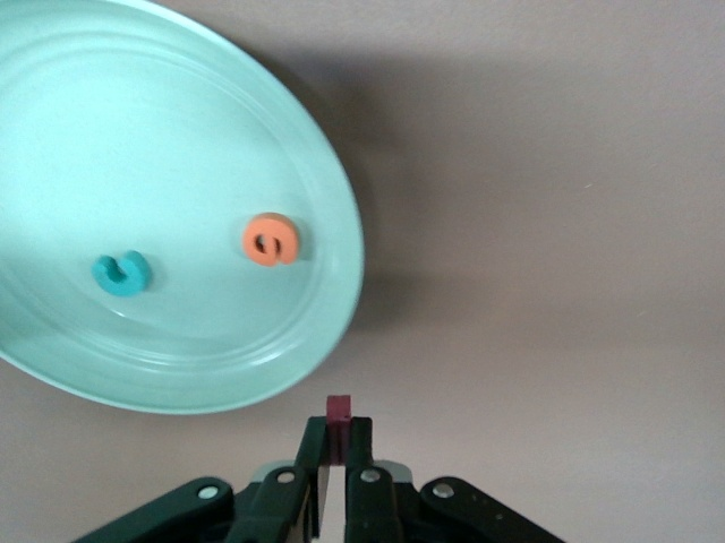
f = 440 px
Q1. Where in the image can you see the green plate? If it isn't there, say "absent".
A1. column 170, row 137

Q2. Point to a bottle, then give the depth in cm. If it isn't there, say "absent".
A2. absent

